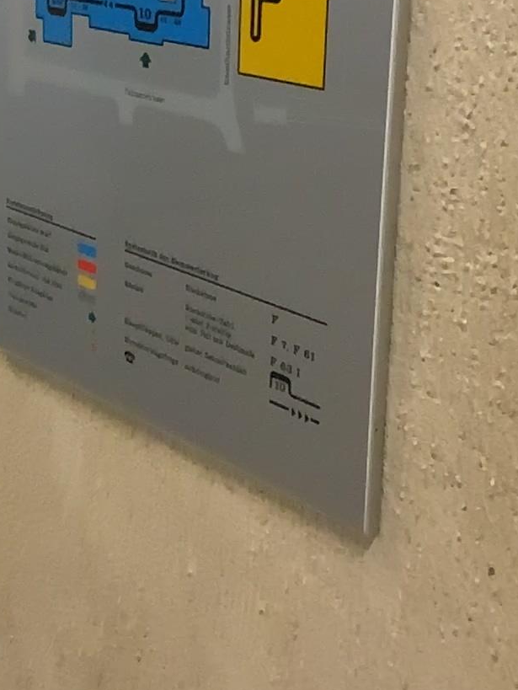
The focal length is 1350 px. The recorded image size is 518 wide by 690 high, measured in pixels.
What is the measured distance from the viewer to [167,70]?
2.90ft

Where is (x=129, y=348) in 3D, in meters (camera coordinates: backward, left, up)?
(-0.99, 0.09, 0.00)

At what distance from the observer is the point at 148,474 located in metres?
1.02

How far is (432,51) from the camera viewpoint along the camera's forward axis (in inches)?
29.0

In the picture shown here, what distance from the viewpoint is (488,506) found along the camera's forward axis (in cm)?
79

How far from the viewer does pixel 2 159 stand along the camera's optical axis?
3.48ft

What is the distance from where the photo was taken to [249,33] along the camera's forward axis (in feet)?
2.69

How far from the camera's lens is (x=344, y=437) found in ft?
2.76

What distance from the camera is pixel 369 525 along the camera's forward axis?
86cm

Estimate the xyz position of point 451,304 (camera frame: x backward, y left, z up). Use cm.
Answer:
(-77, -11, 2)

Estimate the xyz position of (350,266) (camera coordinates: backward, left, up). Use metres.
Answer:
(-0.81, -0.05, 0.05)

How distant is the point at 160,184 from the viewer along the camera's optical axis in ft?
3.01
